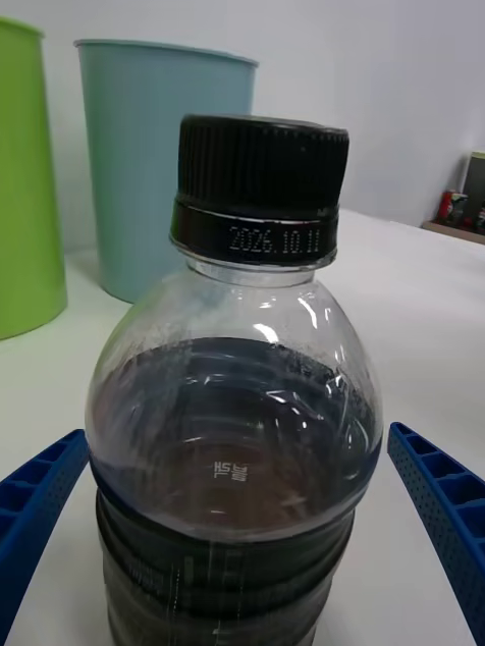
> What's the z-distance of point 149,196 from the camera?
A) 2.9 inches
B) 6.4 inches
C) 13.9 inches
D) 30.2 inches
C) 13.9 inches
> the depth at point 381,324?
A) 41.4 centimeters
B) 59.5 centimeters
A) 41.4 centimeters
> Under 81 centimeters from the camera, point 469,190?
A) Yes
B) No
B) No
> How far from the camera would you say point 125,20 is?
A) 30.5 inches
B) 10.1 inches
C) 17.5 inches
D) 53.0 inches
C) 17.5 inches
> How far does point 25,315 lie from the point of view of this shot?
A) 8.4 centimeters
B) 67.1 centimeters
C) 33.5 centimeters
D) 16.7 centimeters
C) 33.5 centimeters
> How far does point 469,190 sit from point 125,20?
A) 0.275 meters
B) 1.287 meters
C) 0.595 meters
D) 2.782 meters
B) 1.287 meters
